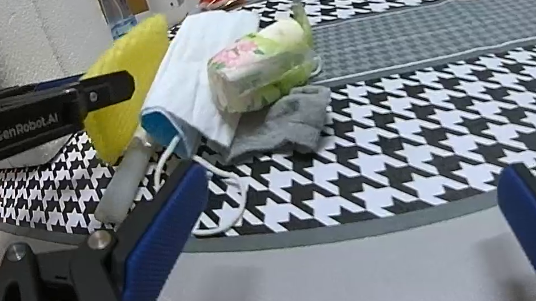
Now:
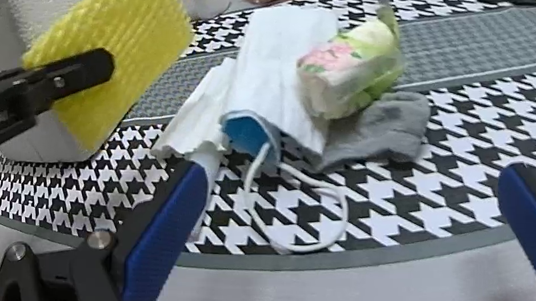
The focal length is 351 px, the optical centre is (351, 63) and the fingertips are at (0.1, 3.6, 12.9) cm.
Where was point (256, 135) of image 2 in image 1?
[168, 130]
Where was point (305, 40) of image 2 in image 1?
[225, 41]
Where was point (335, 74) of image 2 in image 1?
[234, 70]
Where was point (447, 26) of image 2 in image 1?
[380, 22]
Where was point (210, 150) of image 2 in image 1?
[139, 146]
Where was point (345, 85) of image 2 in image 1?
[245, 80]
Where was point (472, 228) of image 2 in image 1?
[361, 218]
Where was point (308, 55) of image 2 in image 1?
[217, 54]
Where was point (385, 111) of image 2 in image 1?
[289, 104]
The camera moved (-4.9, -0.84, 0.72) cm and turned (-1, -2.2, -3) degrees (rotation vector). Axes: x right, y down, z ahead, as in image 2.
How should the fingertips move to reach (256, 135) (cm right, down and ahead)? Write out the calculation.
Match in image 1: (168, 130)
Lens distortion: too large to triangulate
Depth by eye ~ 17.1 cm
Right of the camera ~ -4.8 cm
Down from the camera ~ 3.7 cm
Offset = (right, down, depth) - fingertips = (-4.8, 3.7, 17.1) - (0.1, 3.6, 12.9) = (-4.9, 0.1, 4.2) cm
Between the fingers? no
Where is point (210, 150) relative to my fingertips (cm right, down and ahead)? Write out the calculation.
Match in image 1: (139, 146)
Lens distortion: too large to triangulate
Depth by eye ~ 20.0 cm
Right of the camera ~ -8.7 cm
Down from the camera ~ 5.4 cm
Offset = (right, down, depth) - fingertips = (-8.7, 5.4, 20.0) - (0.1, 3.6, 12.9) = (-8.8, 1.8, 7.1) cm
Between the fingers? no
